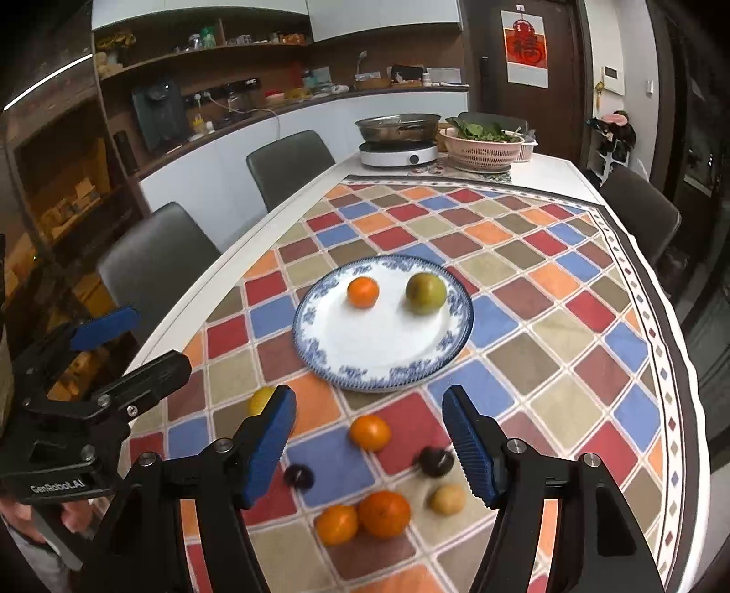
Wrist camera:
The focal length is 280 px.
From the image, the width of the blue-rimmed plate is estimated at 0.216m.
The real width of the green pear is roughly 0.049m.
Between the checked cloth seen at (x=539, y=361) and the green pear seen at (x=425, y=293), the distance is 0.150m.
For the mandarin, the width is 0.040m.
